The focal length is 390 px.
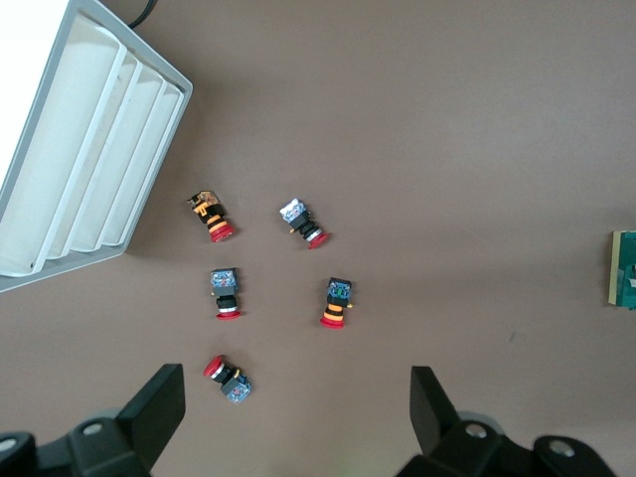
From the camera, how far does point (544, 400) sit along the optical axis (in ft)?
2.166

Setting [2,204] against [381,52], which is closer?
[2,204]

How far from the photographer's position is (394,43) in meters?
0.581

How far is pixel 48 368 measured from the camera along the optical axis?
0.645 metres

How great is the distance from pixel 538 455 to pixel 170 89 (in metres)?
0.582

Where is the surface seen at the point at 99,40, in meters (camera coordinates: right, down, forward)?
(-0.205, -0.188, 0.354)

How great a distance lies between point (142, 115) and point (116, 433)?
0.484m

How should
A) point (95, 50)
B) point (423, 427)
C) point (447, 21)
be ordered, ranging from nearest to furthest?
point (423, 427)
point (95, 50)
point (447, 21)

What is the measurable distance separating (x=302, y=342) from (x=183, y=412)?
1.643 ft

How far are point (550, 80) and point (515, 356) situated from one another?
447 mm

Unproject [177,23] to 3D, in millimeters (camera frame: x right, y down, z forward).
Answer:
(-217, -331, 576)

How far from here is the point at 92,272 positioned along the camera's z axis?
0.624 metres

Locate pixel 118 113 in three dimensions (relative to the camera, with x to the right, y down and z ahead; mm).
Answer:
(-235, -150, 443)

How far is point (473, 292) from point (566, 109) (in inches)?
12.64

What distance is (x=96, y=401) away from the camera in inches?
25.73

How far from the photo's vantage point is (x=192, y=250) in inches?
24.45

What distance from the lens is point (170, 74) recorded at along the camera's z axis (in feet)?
1.649

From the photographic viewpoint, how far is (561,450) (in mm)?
94

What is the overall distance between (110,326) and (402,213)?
0.516 m

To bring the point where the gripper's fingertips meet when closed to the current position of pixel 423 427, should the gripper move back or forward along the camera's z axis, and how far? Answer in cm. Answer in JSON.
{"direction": "back", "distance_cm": 3.3}

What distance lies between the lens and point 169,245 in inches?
24.39

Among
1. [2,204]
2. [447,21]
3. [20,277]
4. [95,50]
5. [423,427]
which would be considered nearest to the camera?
[423,427]

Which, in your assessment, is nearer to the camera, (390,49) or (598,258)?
(390,49)

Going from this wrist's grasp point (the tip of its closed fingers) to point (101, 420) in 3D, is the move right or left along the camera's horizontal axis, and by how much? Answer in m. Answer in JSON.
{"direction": "left", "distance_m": 0.053}

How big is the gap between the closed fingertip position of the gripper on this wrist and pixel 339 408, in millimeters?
544

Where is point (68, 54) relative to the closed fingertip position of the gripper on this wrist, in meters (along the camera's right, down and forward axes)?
(-0.206, -0.224, 0.162)

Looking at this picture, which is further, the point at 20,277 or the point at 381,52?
the point at 381,52
